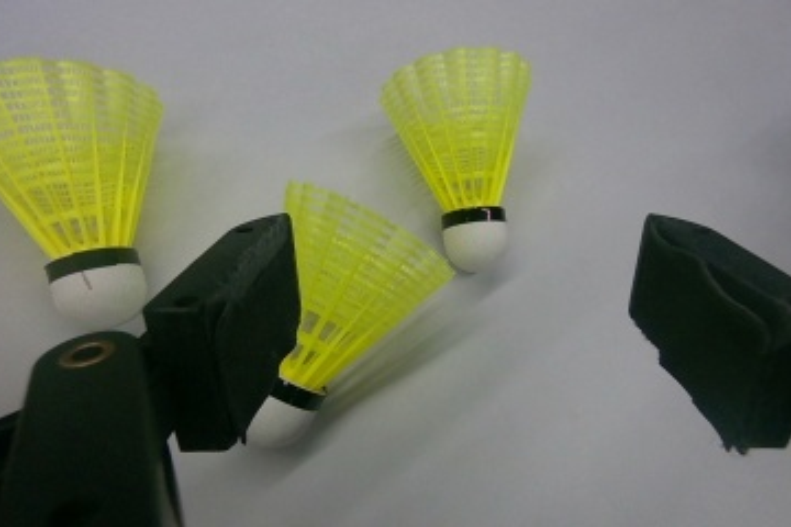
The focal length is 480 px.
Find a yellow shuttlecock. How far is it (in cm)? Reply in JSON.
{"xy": [64, 115], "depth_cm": 14.4}
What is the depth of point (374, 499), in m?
0.16
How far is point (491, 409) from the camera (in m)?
0.18
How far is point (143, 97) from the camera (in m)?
0.16
